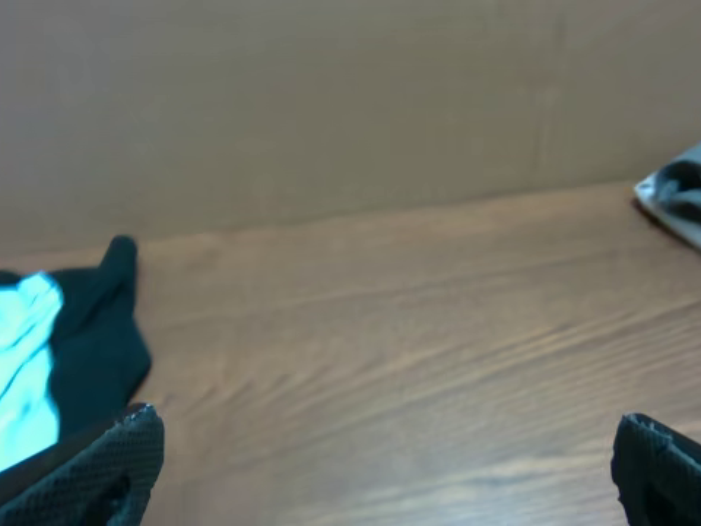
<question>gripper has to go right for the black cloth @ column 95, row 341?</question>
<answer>no</answer>
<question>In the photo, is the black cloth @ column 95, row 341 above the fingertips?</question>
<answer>yes</answer>
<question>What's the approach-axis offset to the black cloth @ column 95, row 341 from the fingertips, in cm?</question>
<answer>26.4</answer>
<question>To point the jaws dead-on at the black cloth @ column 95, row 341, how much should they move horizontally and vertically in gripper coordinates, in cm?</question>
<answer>25.5 left, 16.6 down</answer>
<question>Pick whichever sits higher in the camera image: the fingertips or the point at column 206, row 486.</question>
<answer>the fingertips</answer>
